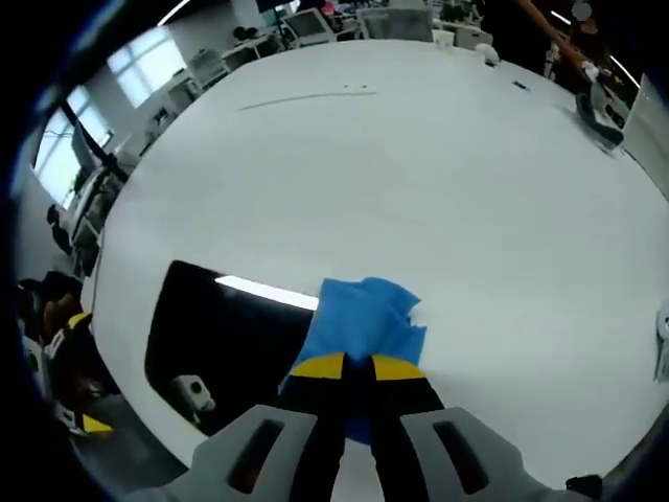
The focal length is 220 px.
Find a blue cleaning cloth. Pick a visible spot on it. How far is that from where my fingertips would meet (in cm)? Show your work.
Where the fingertips would meet: at (365, 345), depth ~ 12.8 cm
Blue cleaning cloth: at (361, 319), depth ~ 11.1 cm
Ahead = object depth - fingertip depth = 11.1 - 12.8 = -1.7 cm
Right of the fingertips ~ -0.4 cm
Down from the fingertips ~ -2.2 cm
Straight-line distance = sqrt(ahead**2 + right**2 + down**2) = sqrt((-1.7)**2 + (-0.4)**2 + (-2.2)**2) = 2.8 cm
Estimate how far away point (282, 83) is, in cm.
39.0
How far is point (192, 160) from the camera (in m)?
0.304
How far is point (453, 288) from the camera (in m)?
0.156
